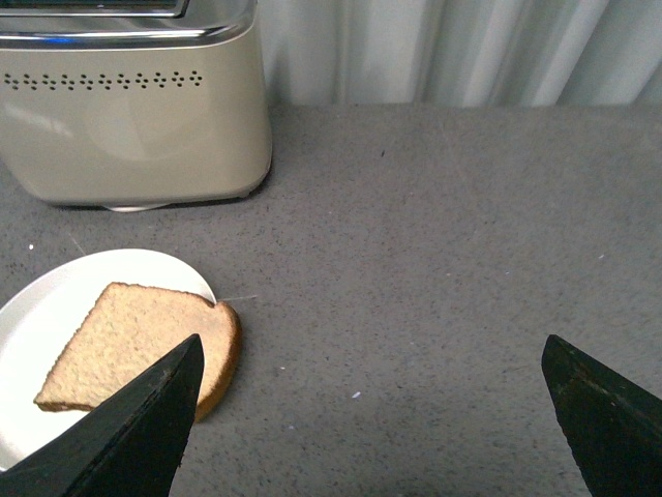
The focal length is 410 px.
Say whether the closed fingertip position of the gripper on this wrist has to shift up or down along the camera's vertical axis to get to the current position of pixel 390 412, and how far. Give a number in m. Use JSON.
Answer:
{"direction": "down", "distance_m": 0.096}

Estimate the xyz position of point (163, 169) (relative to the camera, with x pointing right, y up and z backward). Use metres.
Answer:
(-0.154, 0.078, -0.378)

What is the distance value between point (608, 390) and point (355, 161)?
430mm

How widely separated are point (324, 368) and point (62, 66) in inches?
11.62

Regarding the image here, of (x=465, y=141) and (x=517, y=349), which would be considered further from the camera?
(x=465, y=141)

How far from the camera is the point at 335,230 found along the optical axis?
1.368 ft

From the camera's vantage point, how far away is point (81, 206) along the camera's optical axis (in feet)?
1.396

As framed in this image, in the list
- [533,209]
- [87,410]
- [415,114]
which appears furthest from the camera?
[415,114]

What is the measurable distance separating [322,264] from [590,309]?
0.808 ft

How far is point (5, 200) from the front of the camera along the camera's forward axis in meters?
0.429

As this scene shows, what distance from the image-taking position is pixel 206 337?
30.7 centimetres

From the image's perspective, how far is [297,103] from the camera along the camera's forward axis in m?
0.575

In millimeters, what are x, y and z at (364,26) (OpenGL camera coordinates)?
(42, 288, -518)

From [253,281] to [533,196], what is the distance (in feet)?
1.054

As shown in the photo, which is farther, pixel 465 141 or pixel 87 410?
pixel 465 141

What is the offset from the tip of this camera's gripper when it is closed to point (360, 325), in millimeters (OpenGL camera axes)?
(17, -38, -250)

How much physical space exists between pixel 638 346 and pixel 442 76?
1.380ft

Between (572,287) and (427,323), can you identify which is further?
(572,287)

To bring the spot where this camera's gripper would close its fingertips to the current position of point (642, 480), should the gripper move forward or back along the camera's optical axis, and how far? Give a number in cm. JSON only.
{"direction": "back", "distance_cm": 2.9}

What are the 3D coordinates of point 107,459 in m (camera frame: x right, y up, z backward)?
(-0.035, -0.032, -0.063)

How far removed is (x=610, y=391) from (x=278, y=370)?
0.893 feet

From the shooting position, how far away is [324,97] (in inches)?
23.19

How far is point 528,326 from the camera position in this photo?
0.355 m

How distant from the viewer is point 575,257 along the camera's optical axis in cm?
40.6

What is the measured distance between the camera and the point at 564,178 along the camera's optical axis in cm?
48.1

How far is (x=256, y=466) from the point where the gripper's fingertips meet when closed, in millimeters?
226

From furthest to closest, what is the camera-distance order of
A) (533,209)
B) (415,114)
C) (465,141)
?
1. (415,114)
2. (465,141)
3. (533,209)
